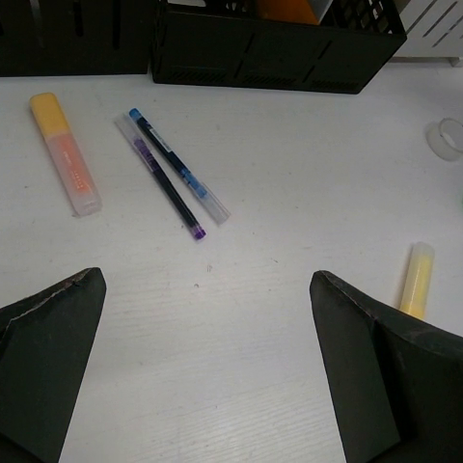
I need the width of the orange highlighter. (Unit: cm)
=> 2.5cm
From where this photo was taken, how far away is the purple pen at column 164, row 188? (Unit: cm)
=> Its depth is about 35.2cm.
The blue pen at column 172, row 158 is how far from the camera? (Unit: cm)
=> Around 36.0cm.
